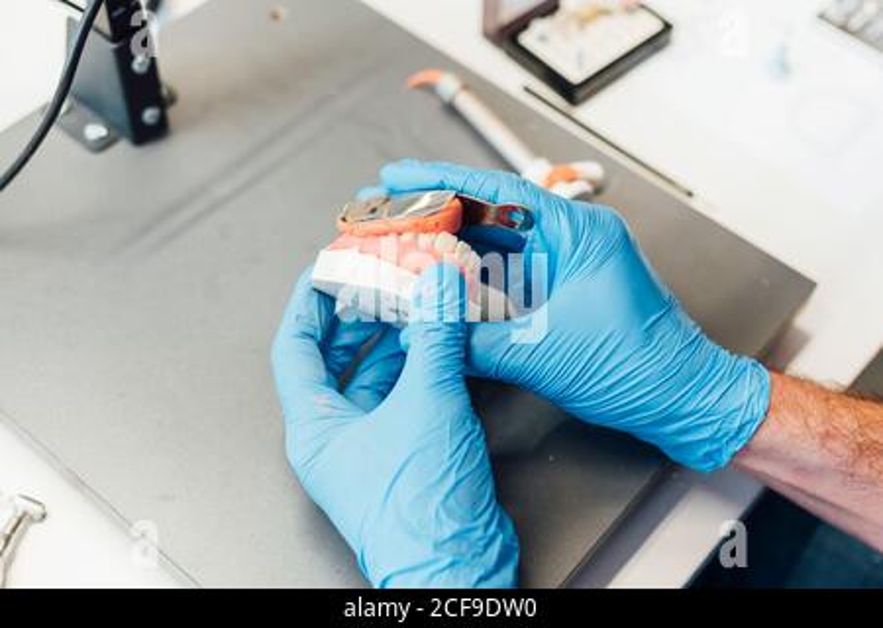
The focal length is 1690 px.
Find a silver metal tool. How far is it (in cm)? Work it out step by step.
Position in the image: (434, 210)
Endpoints: (342, 210), (532, 214)
Size in the image = √((532 − 342)² + (214 − 210)²) = 190 px
True size ≈ 6.8 cm
Depth = focal length × true size / size in the image = 1690 × 6.8 / 190 = 60.5 cm
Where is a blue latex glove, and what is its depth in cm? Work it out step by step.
Position in the image: (609, 330)
Endpoints: (405, 161), (738, 448)
Size in the image = √((738 − 405)² + (448 − 161)²) = 440 px
True size ≈ 16.0 cm
Depth = focal length × true size / size in the image = 1690 × 16.0 / 440 = 61.5 cm
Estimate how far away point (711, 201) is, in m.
0.73
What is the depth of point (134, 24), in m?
0.66
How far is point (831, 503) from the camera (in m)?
0.65
